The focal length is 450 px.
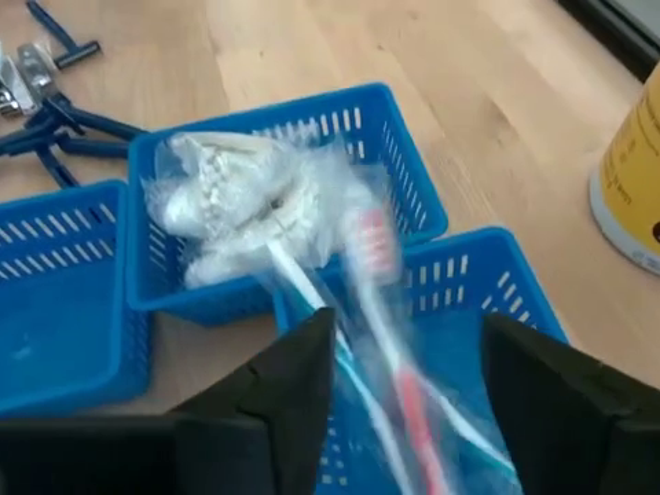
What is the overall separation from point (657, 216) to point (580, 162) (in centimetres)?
7.9

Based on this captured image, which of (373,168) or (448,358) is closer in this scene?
(448,358)

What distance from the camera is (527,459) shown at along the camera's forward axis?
7.8 cm

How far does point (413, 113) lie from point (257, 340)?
19.4 centimetres

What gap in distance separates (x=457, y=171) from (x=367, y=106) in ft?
0.246

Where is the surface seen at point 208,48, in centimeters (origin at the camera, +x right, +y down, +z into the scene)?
(-10.3, -17.0, 38.6)

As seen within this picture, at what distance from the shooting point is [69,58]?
0.388m

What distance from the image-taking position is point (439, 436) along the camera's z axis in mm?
166

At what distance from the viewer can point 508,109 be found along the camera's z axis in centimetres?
31.1

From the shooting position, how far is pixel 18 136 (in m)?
0.327

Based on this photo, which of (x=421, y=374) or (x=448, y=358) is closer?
(x=421, y=374)

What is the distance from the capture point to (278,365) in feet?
0.243

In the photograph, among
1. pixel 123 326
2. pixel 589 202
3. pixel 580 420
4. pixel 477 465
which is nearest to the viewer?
pixel 580 420

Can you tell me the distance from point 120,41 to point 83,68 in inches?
1.60

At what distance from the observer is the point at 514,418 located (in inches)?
3.26

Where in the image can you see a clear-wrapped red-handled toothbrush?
(393, 349)

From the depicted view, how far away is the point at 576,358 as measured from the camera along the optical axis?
73mm

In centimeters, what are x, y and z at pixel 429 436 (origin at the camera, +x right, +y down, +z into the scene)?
(3.8, 7.1, 16.5)
